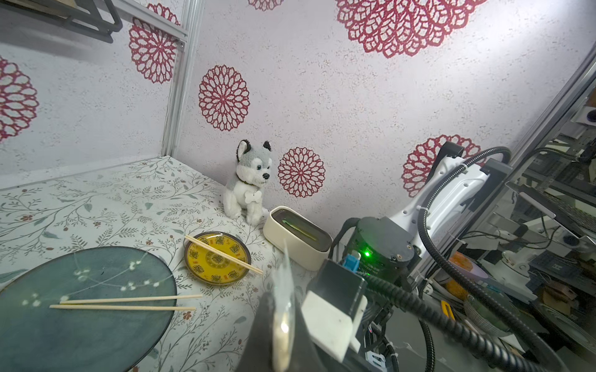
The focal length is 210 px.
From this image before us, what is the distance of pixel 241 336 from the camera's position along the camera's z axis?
0.360 meters

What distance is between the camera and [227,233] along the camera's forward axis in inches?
21.76

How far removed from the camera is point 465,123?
0.562 meters

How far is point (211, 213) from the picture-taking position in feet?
2.064

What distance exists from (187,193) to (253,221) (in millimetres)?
231

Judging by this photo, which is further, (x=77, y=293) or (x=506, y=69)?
(x=506, y=69)

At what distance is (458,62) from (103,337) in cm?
88.6

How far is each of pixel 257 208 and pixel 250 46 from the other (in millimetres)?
493

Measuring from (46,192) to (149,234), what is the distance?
0.242 m

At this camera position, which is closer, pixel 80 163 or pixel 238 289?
pixel 238 289

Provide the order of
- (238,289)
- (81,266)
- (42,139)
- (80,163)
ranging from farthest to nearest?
1. (80,163)
2. (42,139)
3. (238,289)
4. (81,266)

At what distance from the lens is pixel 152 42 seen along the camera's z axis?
63.0cm

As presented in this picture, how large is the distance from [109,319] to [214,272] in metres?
0.181

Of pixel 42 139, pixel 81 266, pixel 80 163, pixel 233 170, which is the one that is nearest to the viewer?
pixel 81 266

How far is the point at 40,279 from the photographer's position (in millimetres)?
303

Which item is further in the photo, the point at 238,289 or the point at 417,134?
the point at 417,134

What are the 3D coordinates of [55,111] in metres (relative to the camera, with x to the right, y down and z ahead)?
(-0.527, -0.158, 0.481)

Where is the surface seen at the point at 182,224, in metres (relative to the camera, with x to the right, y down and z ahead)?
(-0.264, 0.100, 0.544)

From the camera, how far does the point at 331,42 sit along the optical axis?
610 mm

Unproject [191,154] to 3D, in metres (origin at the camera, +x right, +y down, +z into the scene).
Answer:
(-0.373, -0.112, 0.848)

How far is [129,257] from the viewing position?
0.393 metres

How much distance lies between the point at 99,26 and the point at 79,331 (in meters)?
0.508

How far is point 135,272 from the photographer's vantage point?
37.5 cm
